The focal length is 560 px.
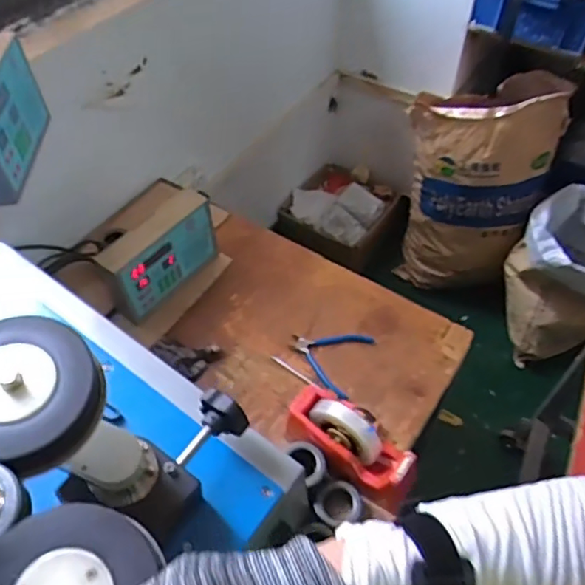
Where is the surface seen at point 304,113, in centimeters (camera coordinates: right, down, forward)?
(4.1, -60.0, 186.3)

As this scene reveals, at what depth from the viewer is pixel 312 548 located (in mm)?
308

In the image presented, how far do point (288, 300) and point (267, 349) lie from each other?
0.377 ft

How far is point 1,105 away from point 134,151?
0.424 meters

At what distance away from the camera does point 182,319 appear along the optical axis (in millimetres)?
1036

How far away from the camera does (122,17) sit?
3.338 feet

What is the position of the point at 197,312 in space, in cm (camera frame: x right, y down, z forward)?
(-17.9, 3.7, 104.9)

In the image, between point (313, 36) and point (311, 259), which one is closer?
point (311, 259)

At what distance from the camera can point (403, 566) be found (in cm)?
30.2

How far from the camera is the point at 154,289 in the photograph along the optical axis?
100.4 cm

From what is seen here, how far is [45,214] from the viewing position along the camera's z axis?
1053 millimetres

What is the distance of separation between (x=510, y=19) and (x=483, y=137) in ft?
0.863

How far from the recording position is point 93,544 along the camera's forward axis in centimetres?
41.0

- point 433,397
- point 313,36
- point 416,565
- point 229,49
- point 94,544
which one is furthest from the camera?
point 229,49

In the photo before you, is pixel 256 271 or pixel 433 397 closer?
pixel 433 397

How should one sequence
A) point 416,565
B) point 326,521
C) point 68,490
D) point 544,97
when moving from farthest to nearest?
point 544,97, point 326,521, point 68,490, point 416,565

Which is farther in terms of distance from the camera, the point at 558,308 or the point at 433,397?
the point at 558,308

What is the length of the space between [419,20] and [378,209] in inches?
21.56

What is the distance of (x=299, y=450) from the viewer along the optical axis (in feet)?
2.678

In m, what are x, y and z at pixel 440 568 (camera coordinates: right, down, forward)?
(0.081, 0.152, 0.310)

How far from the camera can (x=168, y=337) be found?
39.27 inches

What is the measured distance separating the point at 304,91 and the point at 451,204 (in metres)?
0.629

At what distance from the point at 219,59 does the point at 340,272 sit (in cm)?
119.0
